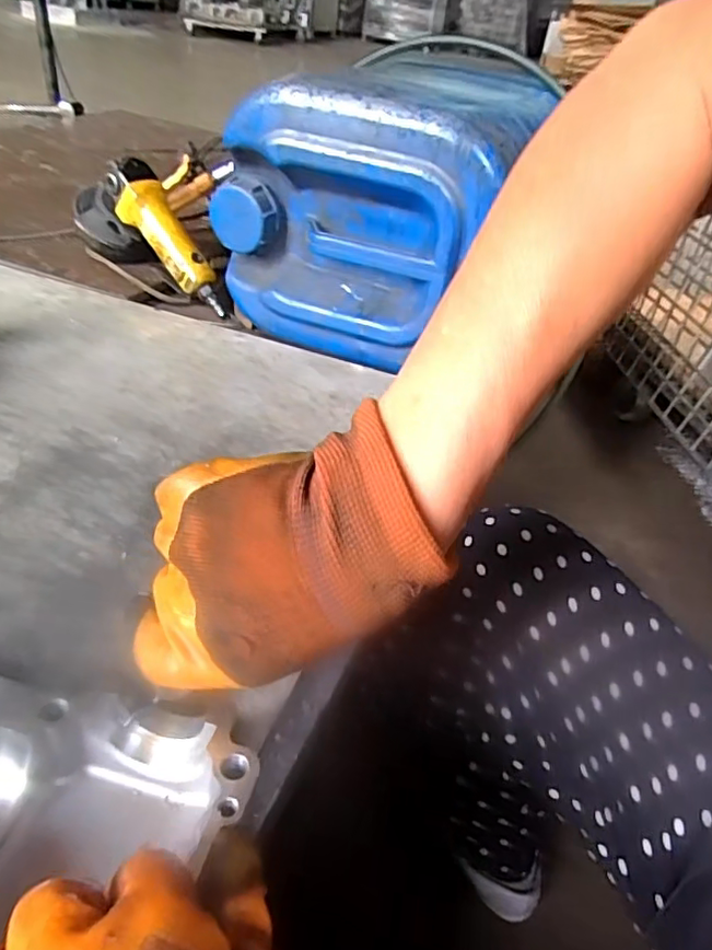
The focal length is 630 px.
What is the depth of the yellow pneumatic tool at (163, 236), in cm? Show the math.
Edge pixels: (188, 153), (205, 304)
Actual size parallel to the image plane ≈ 17.3 cm
Apparent size = √((205 - 188)² + (304 - 153)²) = 152 px
Distance from the camera = focal length × actual size / apparent size = 630 × 17.3 / 152 = 71.7 cm
